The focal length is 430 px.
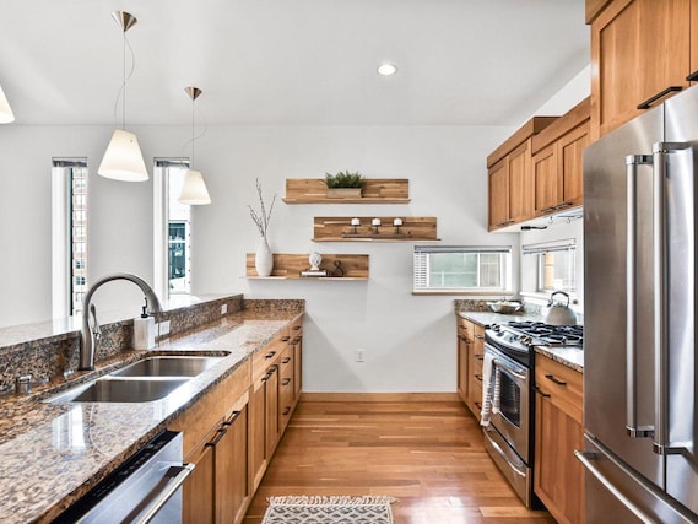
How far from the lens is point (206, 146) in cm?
430

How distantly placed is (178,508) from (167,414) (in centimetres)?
28

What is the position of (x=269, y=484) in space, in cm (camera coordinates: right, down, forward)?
(-48, 135, 263)

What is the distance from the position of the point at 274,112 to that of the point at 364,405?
2840mm

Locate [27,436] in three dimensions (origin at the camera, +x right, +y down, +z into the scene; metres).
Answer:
(-0.80, 0.44, 1.09)

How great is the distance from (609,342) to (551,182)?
1.60 meters

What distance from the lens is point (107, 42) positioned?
2664 millimetres

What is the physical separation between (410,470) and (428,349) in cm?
157

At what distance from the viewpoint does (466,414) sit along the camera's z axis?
152 inches

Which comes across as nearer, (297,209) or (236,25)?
(236,25)

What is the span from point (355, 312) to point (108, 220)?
2.58 meters

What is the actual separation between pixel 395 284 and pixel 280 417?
176cm

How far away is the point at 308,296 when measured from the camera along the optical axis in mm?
4282

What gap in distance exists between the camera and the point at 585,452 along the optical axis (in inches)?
64.8

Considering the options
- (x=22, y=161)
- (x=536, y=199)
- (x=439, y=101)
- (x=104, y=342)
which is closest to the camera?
(x=104, y=342)

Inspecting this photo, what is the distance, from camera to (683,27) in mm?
1276

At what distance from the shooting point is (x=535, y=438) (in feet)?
7.59

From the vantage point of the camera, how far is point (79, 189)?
14.1ft

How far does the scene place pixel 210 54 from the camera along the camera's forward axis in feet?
9.18

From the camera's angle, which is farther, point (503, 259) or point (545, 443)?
point (503, 259)

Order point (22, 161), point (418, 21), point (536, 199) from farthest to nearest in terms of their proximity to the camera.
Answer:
point (22, 161) → point (536, 199) → point (418, 21)

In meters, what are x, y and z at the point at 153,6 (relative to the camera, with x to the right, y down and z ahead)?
(-1.02, -1.34, 2.28)

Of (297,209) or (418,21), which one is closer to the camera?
(418,21)
